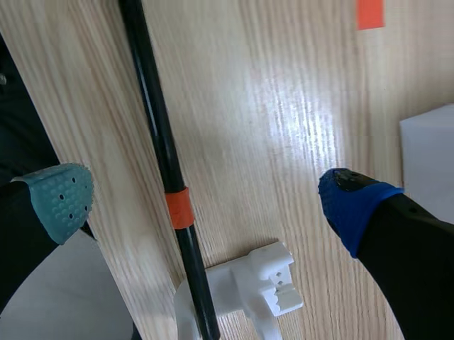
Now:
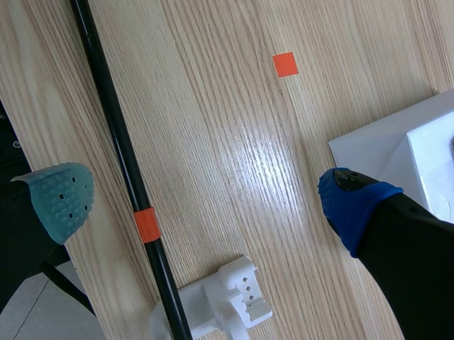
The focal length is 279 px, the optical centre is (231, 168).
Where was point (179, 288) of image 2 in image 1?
[206, 268]
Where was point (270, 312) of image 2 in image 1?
[300, 302]
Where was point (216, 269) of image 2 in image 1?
[247, 252]
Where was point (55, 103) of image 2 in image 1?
[71, 43]
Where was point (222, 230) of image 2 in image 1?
[259, 212]
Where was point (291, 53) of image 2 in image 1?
out of view
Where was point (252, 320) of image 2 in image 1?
[281, 309]
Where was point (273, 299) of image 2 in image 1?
[301, 283]
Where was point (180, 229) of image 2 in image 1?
[213, 208]
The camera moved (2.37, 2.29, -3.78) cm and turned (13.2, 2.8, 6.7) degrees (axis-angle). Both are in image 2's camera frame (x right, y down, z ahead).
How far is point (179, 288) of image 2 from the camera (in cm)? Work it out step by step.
Same point in image 1: (206, 268)
Lens distortion: small
Corrected for the turn = (206, 268) rotated by (-13.2, -2.8, -6.7) degrees = (206, 353)
Disparity in y = 353 - 288 = 65 px
Pixels from centre = 353 - 168 = 185 px
Depth = (focal length * move down - pixels from centre * move ahead) / disparity = (279 * 2.29 - 185 * (-3.78)) / 65 = (638.91 - (-699.3)) / 65 = 1338.21 / 65 = 20.6 cm
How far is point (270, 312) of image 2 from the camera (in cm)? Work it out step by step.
Same point in image 1: (300, 302)
Lens distortion: small
Corrected for the turn = (300, 302) rotated by (-13.2, -2.8, -6.7) degrees = (316, 380)
Disparity in y = 380 - 312 = 68 px
Pixels from centre = 380 - 168 = 212 px
Depth = (focal length * move down - pixels from centre * move ahead) / disparity = (279 * 2.29 - 212 * (-3.78)) / 68 = (638.91 - (-801.36)) / 68 = 1440.27 / 68 = 21.2 cm
